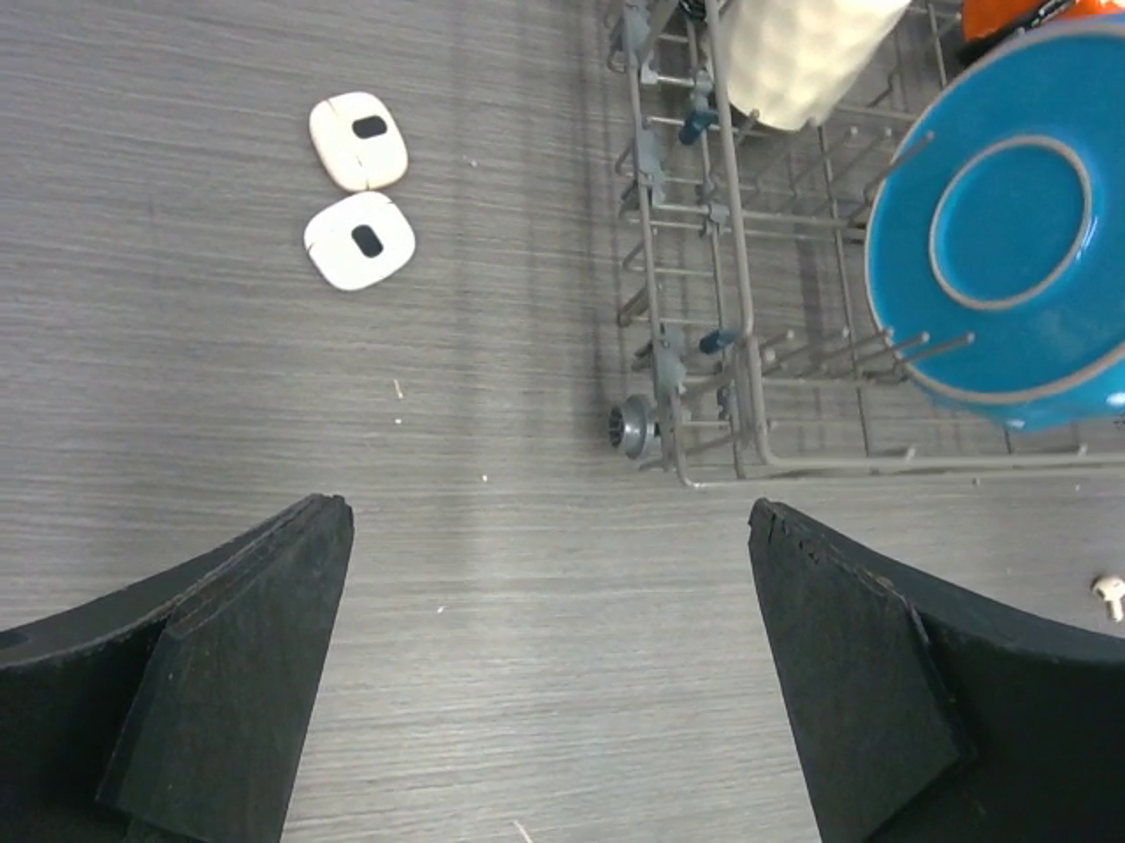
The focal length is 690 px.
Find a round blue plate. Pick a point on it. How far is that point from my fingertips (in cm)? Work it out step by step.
Where the fingertips would meet: pixel (548, 509), depth ≈ 14.9 cm
Round blue plate: pixel (997, 227), depth ≈ 33.1 cm
Ahead = object depth − fingertip depth = 33.1 − 14.9 = 18.2 cm
Right of the fingertips ≈ 21.3 cm
Down from the fingertips ≈ -11.4 cm
Straight-line distance = √(ahead² + right² + down²) = √(18.2² + 21.3² + (-11.4)²) = 30.2 cm
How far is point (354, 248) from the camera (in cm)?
35.5
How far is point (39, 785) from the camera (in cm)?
6.2
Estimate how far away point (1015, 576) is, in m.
0.464
